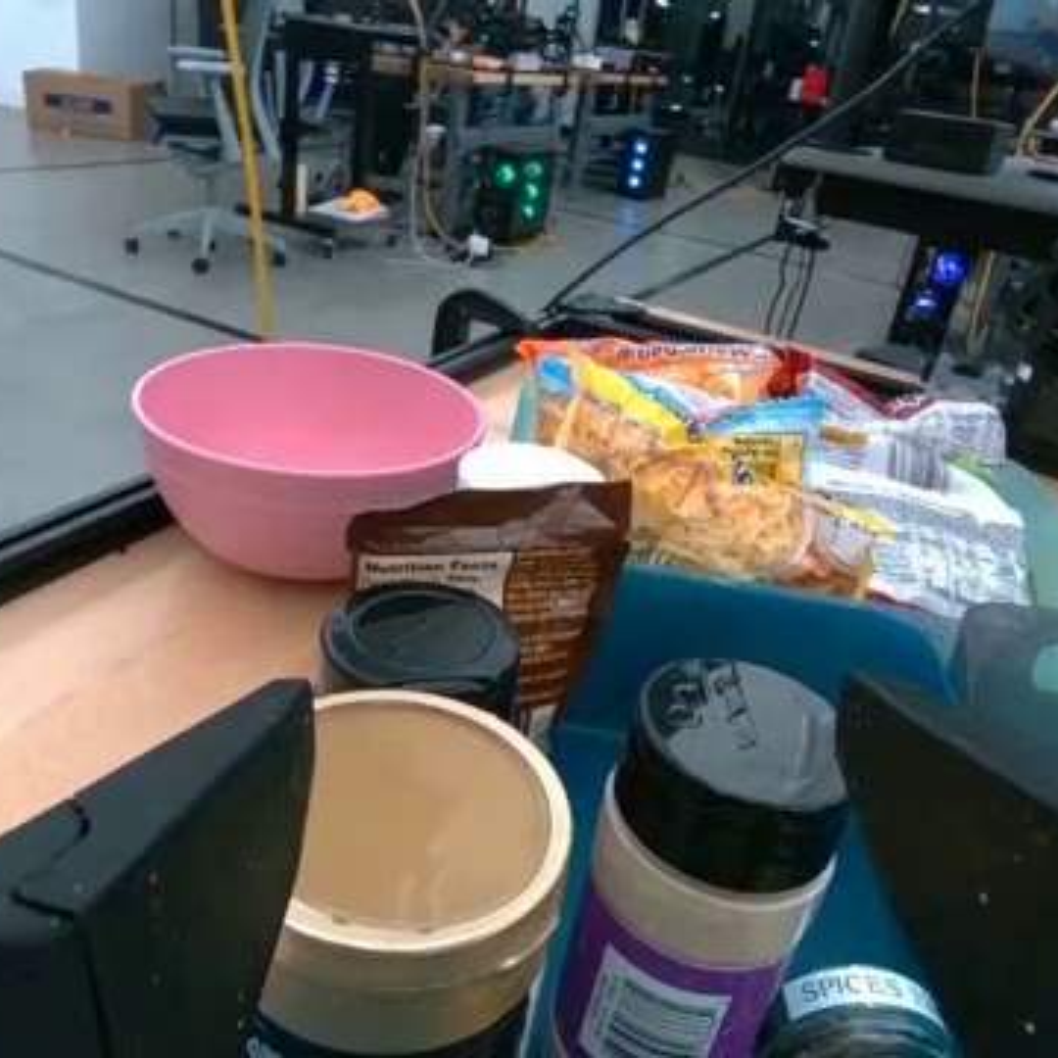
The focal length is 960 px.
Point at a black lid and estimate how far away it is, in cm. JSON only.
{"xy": [730, 789], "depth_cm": 16.6}
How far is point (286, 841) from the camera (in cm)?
9.4
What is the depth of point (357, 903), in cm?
16.9
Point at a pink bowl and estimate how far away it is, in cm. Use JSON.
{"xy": [307, 436], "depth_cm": 47.5}
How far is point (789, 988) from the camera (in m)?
0.21
